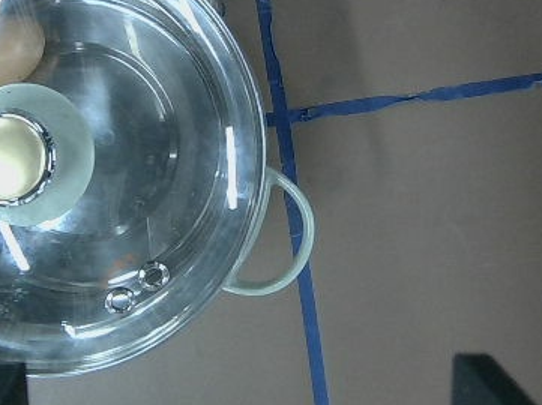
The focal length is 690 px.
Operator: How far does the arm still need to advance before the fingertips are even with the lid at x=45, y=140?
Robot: Still 15.4cm.
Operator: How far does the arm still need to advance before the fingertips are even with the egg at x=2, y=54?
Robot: Still 27.8cm.
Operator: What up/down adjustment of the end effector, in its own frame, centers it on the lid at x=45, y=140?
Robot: It's 3.6cm up.
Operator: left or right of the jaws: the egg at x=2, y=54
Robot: Left, judging by the image.
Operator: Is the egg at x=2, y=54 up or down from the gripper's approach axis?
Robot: It's up.
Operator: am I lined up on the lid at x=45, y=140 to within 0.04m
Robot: No.
